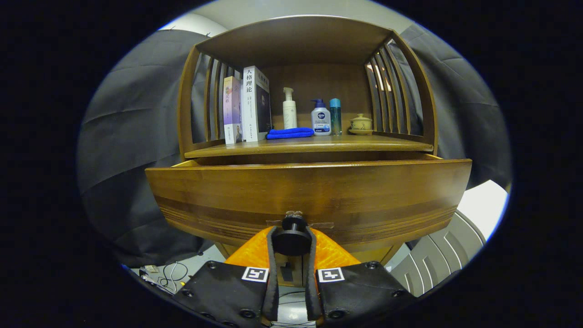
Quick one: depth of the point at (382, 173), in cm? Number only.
12.9
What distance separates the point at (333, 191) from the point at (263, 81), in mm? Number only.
477
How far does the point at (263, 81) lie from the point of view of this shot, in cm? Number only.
41.2
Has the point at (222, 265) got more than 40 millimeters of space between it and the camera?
Yes
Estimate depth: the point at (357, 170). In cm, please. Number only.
13.2
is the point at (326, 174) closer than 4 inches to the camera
No
